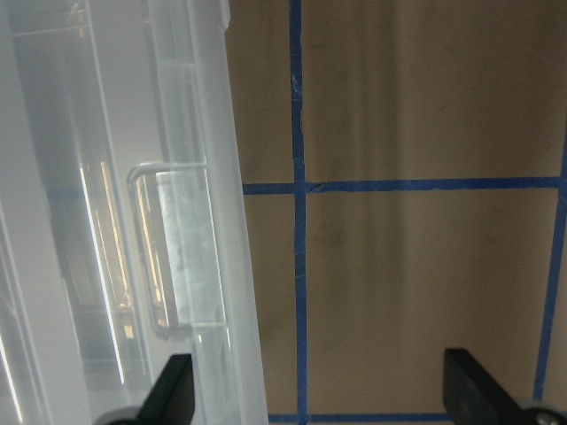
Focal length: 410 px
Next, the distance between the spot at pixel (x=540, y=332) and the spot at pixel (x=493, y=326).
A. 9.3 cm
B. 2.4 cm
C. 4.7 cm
C
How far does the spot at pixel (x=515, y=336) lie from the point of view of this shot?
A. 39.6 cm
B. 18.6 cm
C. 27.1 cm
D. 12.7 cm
A
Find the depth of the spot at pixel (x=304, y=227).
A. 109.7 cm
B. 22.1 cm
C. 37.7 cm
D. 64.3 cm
C
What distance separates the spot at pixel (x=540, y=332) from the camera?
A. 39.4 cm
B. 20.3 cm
A
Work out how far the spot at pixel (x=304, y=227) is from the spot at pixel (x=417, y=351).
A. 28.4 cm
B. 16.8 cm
B
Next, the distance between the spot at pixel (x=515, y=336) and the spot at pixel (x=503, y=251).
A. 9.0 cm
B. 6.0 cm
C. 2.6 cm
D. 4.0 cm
A
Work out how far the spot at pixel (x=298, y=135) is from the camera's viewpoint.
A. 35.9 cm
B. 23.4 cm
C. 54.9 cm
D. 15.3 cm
A
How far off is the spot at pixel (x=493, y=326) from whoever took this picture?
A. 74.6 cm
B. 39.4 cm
B
